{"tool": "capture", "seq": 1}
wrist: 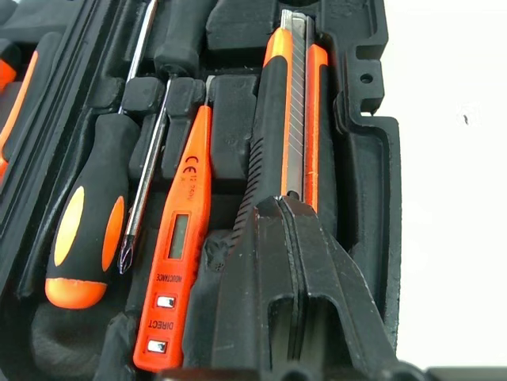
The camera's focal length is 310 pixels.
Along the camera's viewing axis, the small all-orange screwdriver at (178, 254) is 115 mm out.
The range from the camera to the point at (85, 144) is 143 mm.
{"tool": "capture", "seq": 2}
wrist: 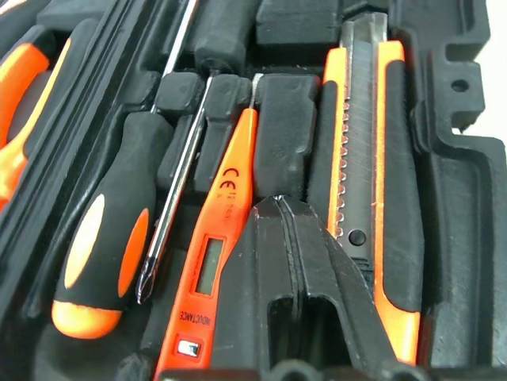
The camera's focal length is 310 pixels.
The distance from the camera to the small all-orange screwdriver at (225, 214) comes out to 103 mm.
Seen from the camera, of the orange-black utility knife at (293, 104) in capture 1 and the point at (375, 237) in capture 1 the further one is the orange-black utility knife at (293, 104) in capture 1.
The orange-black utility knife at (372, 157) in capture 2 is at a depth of 103 mm.
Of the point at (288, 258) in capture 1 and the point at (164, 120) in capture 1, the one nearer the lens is the point at (288, 258) in capture 1.
